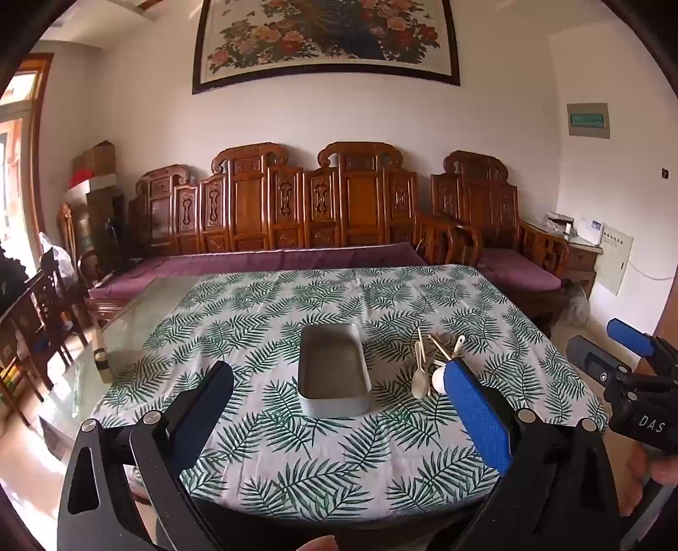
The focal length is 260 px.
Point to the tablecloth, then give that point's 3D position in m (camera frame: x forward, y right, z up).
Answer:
[339,466], at (0.322, 0.002, -0.264)

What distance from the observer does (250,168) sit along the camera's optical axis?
1453mm

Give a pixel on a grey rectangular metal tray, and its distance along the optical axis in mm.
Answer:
(333, 404), 387 mm

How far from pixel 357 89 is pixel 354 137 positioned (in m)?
0.341

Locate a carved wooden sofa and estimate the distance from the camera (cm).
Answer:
[297, 212], 153.3 cm

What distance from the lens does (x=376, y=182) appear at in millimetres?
1493

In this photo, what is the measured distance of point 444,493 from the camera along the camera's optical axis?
26.4cm

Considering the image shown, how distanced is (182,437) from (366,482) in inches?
13.31

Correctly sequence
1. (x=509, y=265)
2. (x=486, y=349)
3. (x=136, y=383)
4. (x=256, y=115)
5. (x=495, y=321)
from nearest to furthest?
(x=136, y=383) < (x=486, y=349) < (x=495, y=321) < (x=509, y=265) < (x=256, y=115)

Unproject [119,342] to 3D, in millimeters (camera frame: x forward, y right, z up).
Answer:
(548, -637, -156)

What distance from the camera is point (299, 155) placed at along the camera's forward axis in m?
1.474

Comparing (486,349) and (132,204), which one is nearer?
(486,349)

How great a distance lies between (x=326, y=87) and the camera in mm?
1280

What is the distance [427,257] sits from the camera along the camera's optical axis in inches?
52.20

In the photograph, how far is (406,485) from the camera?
0.286 m

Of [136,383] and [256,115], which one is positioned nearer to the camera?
[136,383]

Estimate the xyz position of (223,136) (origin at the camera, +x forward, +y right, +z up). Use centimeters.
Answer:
(138.5, -75.5, 100.2)

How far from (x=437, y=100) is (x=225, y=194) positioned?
1.533 metres

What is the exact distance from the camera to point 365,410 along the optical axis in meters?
0.412

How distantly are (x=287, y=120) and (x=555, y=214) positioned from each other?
6.921 feet
